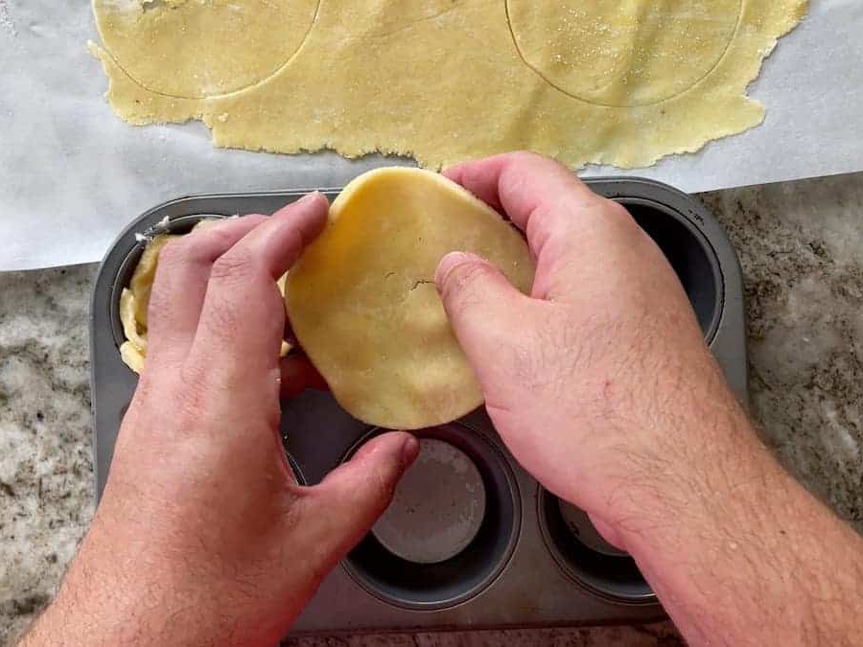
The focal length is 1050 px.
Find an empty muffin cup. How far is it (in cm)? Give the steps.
Location: (441, 522)
Endpoints: (392, 603), (491, 442)
Size in the image = √((491 - 392)² + (603 - 442)²) = 189 px
True size ≈ 7.7 cm
Depth = focal length · true size / size in the image = 1050 · 7.7 / 189 = 42.8 cm
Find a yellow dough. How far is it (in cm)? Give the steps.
Location: (396, 295)
Endpoints: (370, 424), (419, 171)
Size in the image = √((419 - 370)² + (424 - 171)²) = 258 px
True size ≈ 9.4 cm
Depth = focal length · true size / size in the image = 1050 · 9.4 / 258 = 38.3 cm
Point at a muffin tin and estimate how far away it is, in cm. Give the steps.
Location: (514, 505)
Endpoints: (96, 418), (744, 400)
Size in the image = √((744 - 96)² + (418 - 400)²) = 648 px
True size ≈ 25.5 cm
Depth = focal length · true size / size in the image = 1050 · 25.5 / 648 = 41.3 cm
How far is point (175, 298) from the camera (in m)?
0.353
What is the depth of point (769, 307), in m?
0.447
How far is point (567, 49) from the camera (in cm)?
46.3
